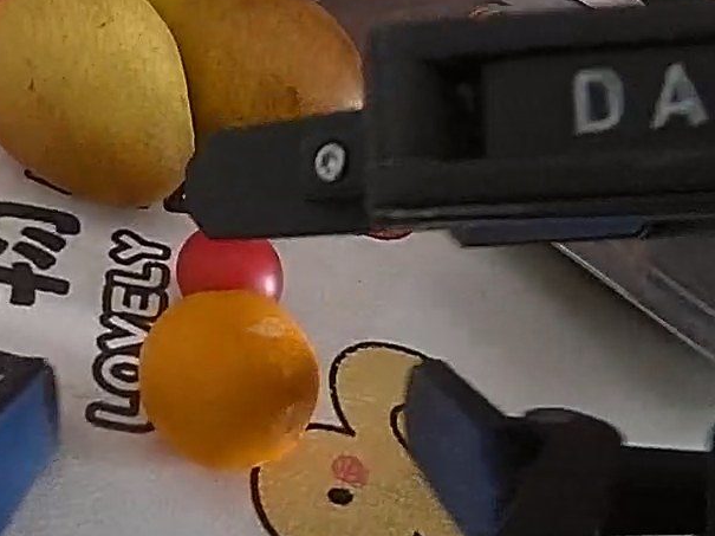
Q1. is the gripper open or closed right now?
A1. it's open, with its jaws spread apart.

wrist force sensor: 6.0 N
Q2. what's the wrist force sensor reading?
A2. 6.0 N

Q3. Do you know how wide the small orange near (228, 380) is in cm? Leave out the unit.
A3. 3.3

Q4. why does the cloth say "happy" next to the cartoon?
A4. it doesn't, the printed word there is "lovely".

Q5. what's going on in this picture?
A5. a robot gripper is reaching over a white surface with cartoon prints on it, where there's a round orange fruit, a small red round thing and a couple of larger yellowish fruits.

